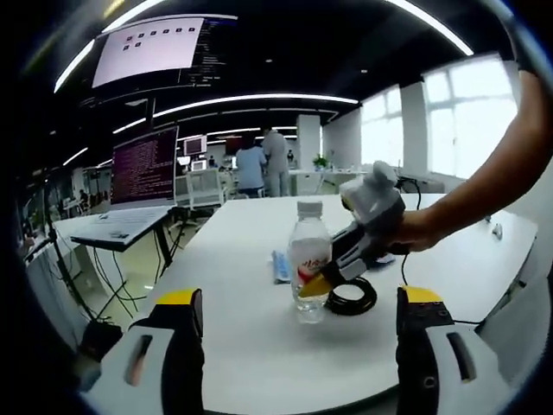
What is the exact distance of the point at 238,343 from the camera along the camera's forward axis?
0.22 meters

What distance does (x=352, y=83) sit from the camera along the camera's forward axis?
3.15 meters

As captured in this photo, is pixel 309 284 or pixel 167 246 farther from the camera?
pixel 167 246

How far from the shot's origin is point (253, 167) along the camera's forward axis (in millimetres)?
2674

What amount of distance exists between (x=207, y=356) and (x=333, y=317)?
0.22 metres

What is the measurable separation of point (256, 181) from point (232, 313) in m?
2.59

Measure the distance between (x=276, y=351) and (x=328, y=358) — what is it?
7.7 cm

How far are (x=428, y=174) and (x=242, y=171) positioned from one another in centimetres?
302.7

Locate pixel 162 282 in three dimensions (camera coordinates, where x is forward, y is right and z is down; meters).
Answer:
(0.339, -0.322, 0.168)

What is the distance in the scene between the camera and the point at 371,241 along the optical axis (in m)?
0.21

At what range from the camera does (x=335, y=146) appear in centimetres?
593.3

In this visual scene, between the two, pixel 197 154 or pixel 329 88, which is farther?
pixel 329 88

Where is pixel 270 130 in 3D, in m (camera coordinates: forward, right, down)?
(2.681, -0.388, -1.308)

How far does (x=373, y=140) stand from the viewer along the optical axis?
385.8 centimetres

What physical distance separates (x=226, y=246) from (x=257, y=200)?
665 mm

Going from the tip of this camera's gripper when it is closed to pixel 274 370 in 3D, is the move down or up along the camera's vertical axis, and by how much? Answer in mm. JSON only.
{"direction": "down", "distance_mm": 159}

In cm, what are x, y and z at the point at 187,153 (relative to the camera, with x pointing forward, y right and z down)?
(310.3, -215.2, -121.3)

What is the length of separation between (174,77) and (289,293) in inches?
27.49

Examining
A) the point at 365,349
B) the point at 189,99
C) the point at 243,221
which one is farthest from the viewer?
the point at 189,99

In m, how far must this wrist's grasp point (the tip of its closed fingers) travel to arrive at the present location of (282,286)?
0.26

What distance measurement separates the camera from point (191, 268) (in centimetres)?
41.3

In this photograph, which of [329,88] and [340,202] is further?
[329,88]

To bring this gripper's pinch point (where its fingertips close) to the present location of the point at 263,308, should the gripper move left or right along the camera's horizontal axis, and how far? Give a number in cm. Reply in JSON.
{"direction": "left", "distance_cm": 5.3}

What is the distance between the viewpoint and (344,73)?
2.80 metres

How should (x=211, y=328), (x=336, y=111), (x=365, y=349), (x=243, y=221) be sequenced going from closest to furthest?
(x=365, y=349) → (x=211, y=328) → (x=243, y=221) → (x=336, y=111)

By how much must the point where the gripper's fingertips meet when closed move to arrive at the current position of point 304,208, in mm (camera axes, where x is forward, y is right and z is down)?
(105, 15, -56)

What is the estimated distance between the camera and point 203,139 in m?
2.98
